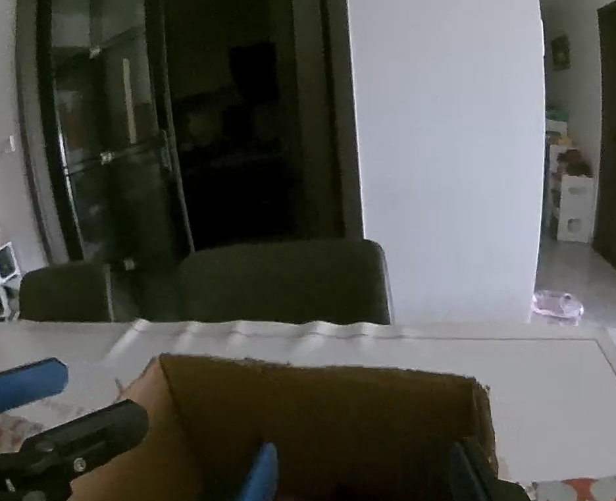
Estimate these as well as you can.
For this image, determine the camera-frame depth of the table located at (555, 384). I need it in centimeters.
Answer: 39 cm
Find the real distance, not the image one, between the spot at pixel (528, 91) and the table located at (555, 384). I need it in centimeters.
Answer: 103 cm
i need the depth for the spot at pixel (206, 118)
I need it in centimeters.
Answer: 153 cm
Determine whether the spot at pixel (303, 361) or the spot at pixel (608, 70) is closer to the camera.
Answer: the spot at pixel (303, 361)
